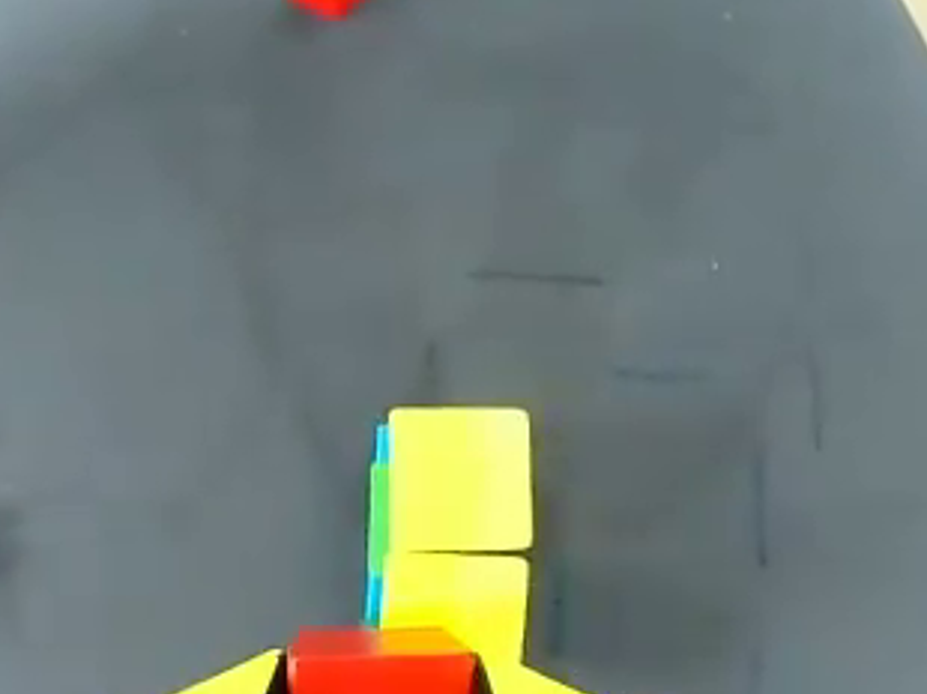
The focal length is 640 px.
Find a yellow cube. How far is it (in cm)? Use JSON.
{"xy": [459, 459], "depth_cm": 13.2}
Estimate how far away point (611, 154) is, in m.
0.24
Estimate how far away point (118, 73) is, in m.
0.25
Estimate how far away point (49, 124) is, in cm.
24.9
